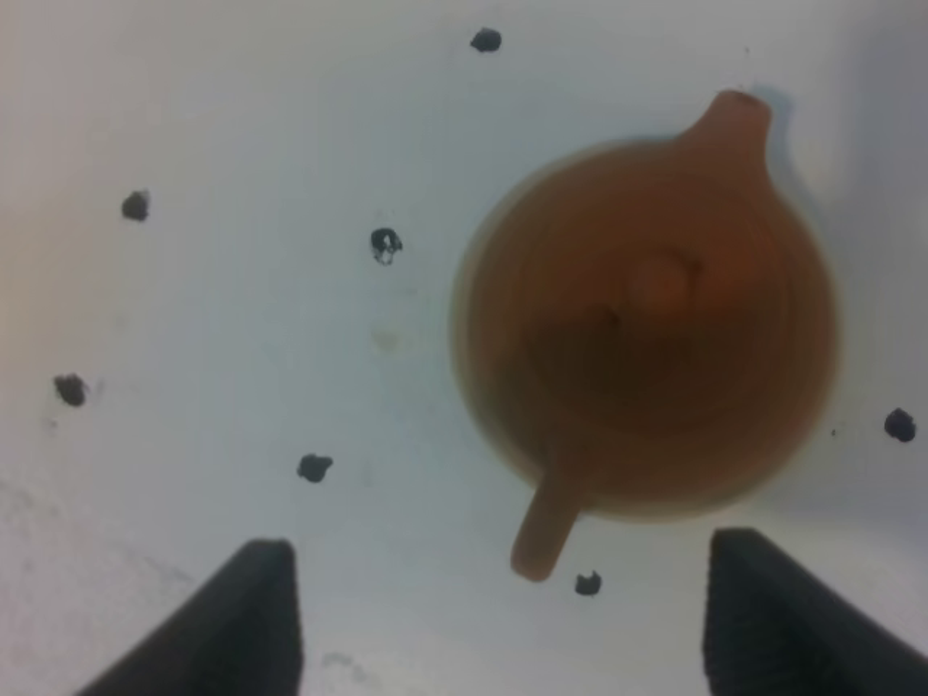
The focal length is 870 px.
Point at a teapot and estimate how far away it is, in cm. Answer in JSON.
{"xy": [653, 326], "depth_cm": 18.8}
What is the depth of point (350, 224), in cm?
27.3
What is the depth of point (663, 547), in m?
0.25
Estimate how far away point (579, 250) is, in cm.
19.3
